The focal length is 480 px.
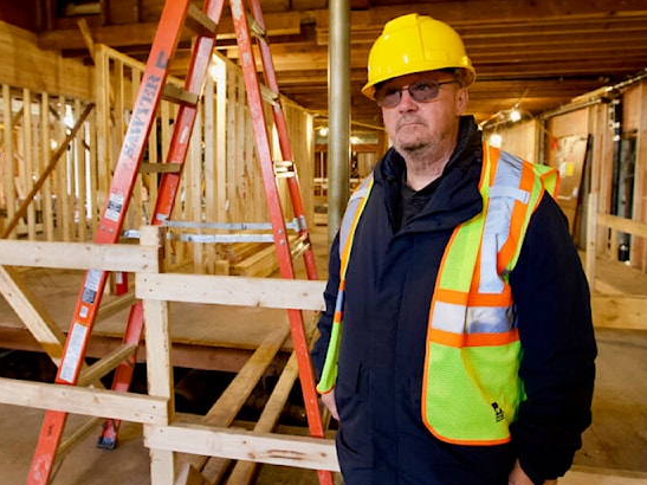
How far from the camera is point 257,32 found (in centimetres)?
225

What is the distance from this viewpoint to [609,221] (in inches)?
188

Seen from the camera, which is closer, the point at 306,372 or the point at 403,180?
the point at 403,180

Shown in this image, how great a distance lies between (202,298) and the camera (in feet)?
5.67

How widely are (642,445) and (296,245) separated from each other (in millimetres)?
2377

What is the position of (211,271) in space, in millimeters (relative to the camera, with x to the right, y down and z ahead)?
(-1351, 331, 5595)

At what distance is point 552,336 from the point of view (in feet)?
3.76

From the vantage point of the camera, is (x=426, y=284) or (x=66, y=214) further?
(x=66, y=214)

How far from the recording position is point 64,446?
7.22 feet

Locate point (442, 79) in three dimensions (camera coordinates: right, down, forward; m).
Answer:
(0.31, -0.44, 1.30)

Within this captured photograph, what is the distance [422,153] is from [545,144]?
38.7ft

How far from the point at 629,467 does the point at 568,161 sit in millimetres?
8688

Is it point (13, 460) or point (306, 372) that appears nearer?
point (306, 372)

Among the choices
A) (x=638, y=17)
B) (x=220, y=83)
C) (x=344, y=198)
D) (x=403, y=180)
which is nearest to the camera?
(x=403, y=180)

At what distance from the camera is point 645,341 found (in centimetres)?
486

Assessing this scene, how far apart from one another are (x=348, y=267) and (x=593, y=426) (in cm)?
256

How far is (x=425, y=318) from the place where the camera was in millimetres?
1199

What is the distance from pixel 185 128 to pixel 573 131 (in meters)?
10.0

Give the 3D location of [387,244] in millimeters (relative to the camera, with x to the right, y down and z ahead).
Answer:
(159, 1, 1266)

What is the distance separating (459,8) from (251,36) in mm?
3068

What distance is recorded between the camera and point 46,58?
539 cm

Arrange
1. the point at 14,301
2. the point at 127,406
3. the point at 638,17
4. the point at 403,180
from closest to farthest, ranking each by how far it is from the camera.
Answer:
the point at 403,180
the point at 127,406
the point at 14,301
the point at 638,17

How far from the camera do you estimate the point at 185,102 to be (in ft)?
6.99
